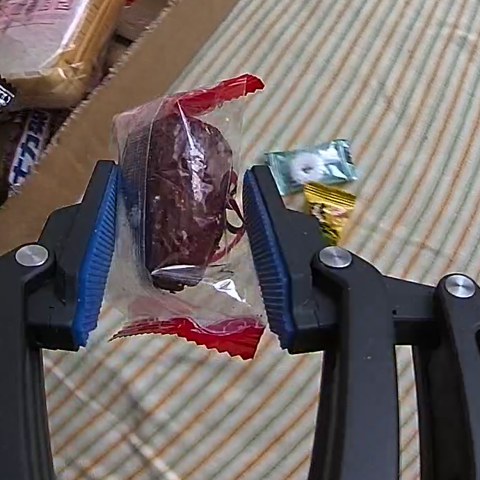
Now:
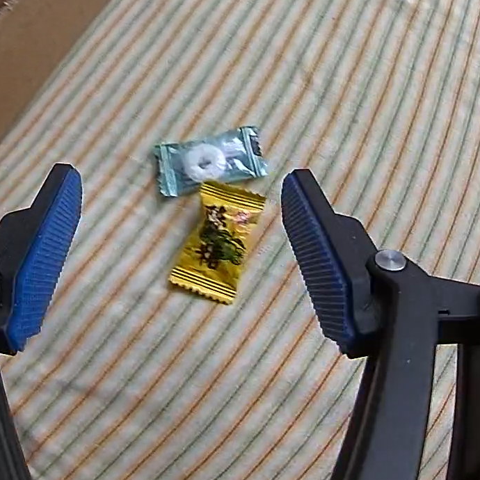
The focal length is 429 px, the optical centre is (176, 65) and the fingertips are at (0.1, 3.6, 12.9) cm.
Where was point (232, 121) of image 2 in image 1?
[328, 134]
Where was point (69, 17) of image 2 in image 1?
[190, 41]
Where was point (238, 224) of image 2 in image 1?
[335, 218]
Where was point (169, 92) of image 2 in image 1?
[275, 109]
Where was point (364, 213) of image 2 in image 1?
[432, 212]
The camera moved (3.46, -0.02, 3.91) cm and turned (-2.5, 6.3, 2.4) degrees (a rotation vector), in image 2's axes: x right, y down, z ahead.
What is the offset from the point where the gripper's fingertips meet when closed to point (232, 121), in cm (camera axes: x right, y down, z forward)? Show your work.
Match in image 1: (328, 134)
Lens distortion: too large to triangulate
Estimated depth ≈ 19.6 cm
Right of the camera = (x − centre x) × depth ÷ focal length = (232 − 176) × 19.6 ÷ 429 = 2.6 cm
Down from the camera = (y − centre y) × depth ÷ focal length = (121 − 65) × 19.6 ÷ 429 = 2.6 cm
Offset = (right, down, depth) − fingertips = (2.6, 2.6, 19.6) − (0.1, 3.6, 12.9) = (2.5, -1.0, 6.7) cm
Would the fingertips close on that exact spot? no
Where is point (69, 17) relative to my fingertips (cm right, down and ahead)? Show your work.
Match in image 1: (190, 41)
Lens distortion: small
Corrected for the turn = (190, 41) rotated by (2.5, -6.3, -2.4) degrees = (141, 22)
Shift in x = 141 − 69 = 72 px
Pixels from centre = 141 − 176 = -35 px
Depth = (focal length × move right − pixels from centre × move ahead) ÷ shift = (429 × 3.46 − (-35) × 3.91) ÷ 72 = (1484.34 − (-136.85)) ÷ 72 = 1621.19 ÷ 72 = 22.5 cm
Right of the camera ≈ -5.8 cm
Down from the camera ≈ -2.6 cm
Offset = (right, down, depth) − fingertips = (-5.8, -2.6, 22.5) − (0.1, 3.6, 12.9) = (-5.9, -6.2, 9.6) cm
Would the fingertips close on that exact spot? no
